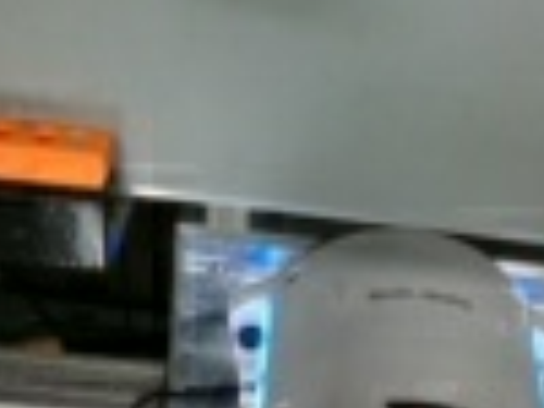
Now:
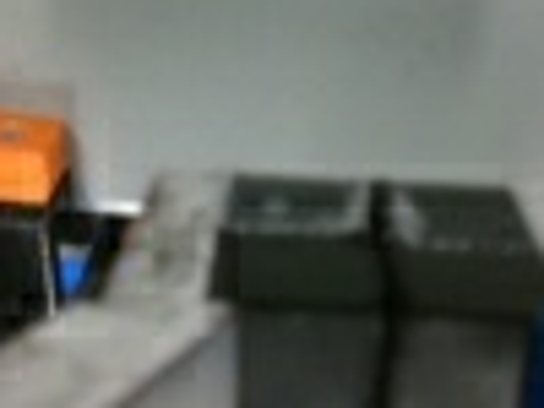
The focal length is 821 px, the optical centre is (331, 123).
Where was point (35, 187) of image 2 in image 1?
[94, 176]
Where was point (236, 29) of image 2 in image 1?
[234, 71]
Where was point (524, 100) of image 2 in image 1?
[433, 121]
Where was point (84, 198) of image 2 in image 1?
[125, 185]
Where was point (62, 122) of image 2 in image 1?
[112, 132]
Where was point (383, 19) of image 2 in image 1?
[335, 65]
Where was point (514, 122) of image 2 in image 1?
[426, 135]
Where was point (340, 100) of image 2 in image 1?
[306, 119]
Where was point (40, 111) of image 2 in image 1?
[97, 124]
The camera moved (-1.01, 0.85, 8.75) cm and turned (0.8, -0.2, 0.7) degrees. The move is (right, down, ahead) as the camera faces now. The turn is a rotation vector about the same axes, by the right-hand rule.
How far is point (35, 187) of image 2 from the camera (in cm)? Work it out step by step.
In image 1: (94, 176)
Lens distortion: small
Corrected for the turn = (94, 176) rotated by (-0.8, 0.2, -0.7) degrees = (98, 190)
Shift in x = 98 - 35 = 63 px
Pixels from centre = 98 - 331 = -233 px
Depth = (focal length * move right - pixels from centre * move ahead) / shift = (821 * (-1.01) - (-233) * 8.75) / 63 = (-829.21 - (-2038.75)) / 63 = 1209.54 / 63 = 19.2 cm
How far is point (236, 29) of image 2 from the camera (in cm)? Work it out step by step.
In image 1: (234, 71)
Lens distortion: small
Corrected for the turn = (234, 71) rotated by (-0.8, 0.2, -0.7) degrees = (236, 84)
Shift in y = 84 - 29 = 55 px
Pixels from centre = 84 - 123 = -39 px
Depth = (focal length * move down - pixels from centre * move ahead) / shift = (821 * 0.85 - (-39) * 8.75) / 55 = (697.85 - (-341.25)) / 55 = 1039.1 / 55 = 18.9 cm
